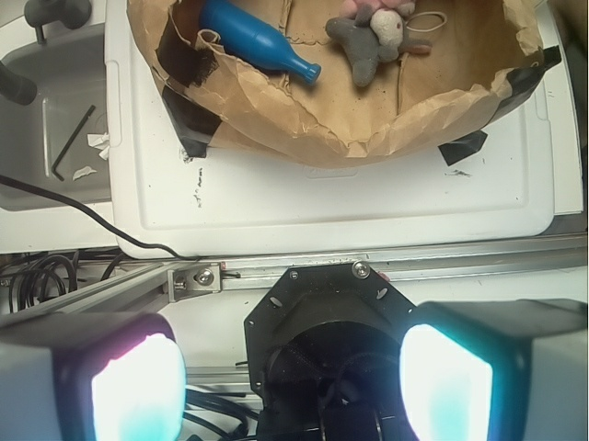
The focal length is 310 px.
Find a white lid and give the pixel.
x=369, y=198
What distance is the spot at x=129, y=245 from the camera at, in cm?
31.3
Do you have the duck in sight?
nope
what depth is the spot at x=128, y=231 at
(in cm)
31.1
